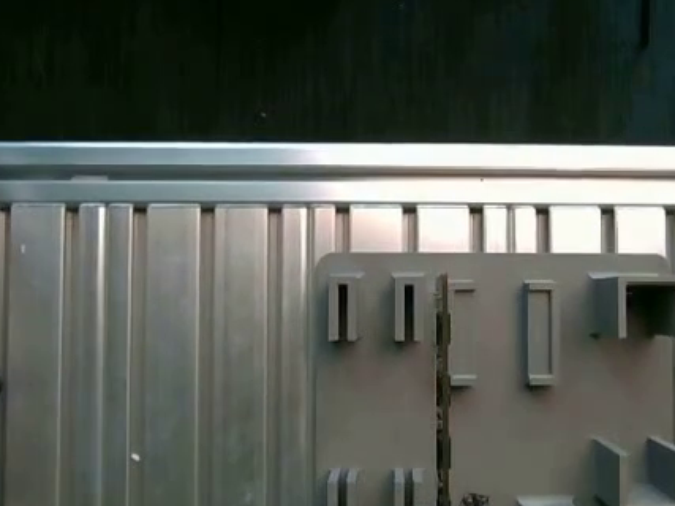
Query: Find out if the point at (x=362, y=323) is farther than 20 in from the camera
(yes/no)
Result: no
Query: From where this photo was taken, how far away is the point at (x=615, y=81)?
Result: 117.7 cm
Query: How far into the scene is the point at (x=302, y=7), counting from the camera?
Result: 122.1 cm
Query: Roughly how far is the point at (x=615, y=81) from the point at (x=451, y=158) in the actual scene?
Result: 97.9 cm
